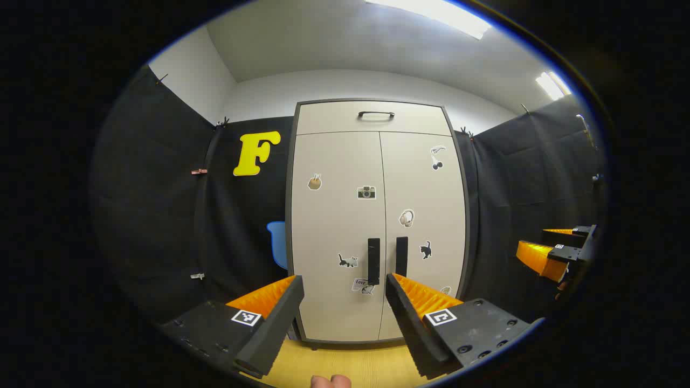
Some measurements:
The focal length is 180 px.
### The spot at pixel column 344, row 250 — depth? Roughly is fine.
17 in

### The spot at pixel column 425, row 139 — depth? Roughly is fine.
18 in

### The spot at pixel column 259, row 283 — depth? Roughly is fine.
30 in

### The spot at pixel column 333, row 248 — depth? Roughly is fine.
17 in

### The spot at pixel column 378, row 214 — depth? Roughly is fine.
17 in

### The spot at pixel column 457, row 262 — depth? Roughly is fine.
15 in

